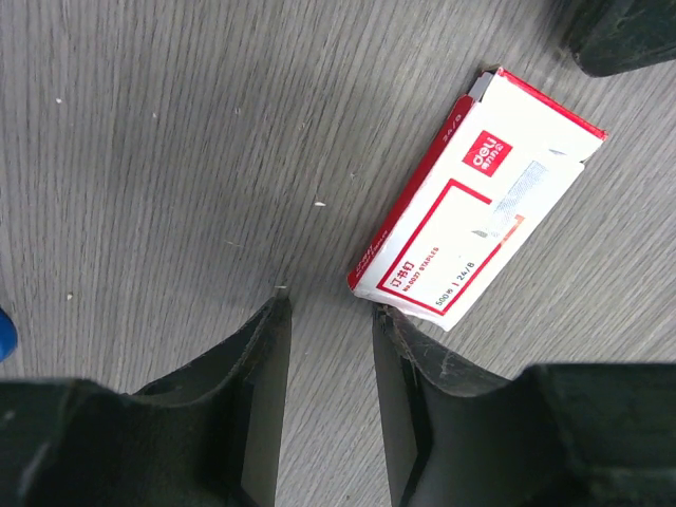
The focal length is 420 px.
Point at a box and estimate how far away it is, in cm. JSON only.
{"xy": [510, 148], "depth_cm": 11.2}
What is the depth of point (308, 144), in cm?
12.1
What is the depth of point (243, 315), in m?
0.153
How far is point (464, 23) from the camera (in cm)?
10.6
